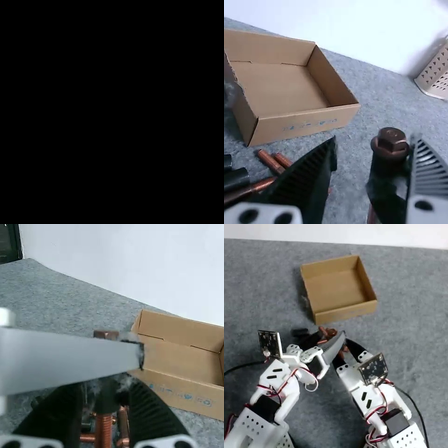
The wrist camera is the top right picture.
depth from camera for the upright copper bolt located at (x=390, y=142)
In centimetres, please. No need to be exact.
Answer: The depth is 11 centimetres.
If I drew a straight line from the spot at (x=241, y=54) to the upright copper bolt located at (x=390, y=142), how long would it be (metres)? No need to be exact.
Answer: 0.28 metres or so.
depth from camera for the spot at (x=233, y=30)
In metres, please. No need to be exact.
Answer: The camera is 0.29 metres from the spot at (x=233, y=30).
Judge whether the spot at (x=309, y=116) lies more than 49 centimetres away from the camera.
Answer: no
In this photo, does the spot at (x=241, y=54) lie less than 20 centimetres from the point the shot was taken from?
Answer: no
